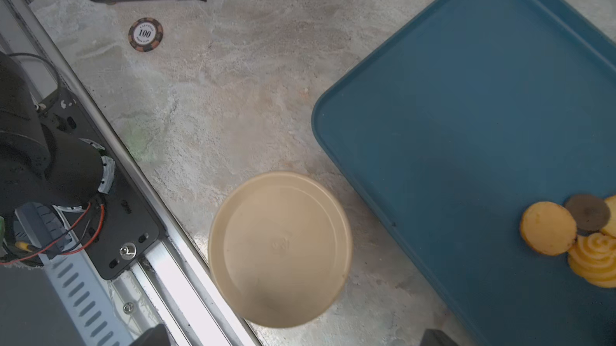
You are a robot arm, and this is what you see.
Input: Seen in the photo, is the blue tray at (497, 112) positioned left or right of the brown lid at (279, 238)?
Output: right
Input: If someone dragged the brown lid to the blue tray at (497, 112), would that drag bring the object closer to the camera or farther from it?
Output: farther
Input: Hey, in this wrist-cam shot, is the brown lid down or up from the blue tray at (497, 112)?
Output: down
